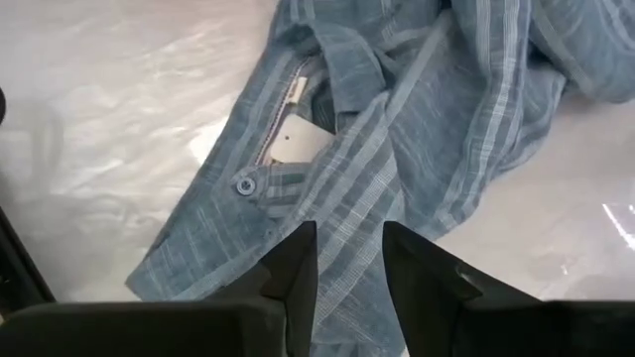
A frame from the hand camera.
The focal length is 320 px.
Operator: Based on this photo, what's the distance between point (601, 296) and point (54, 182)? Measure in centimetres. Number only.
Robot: 53.9
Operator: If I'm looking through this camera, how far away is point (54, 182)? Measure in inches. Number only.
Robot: 9.6
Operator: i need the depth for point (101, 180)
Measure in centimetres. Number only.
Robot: 25.1
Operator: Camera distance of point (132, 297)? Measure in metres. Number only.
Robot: 0.245
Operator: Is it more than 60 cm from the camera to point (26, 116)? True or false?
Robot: False
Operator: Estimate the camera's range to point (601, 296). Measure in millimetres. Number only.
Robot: 350
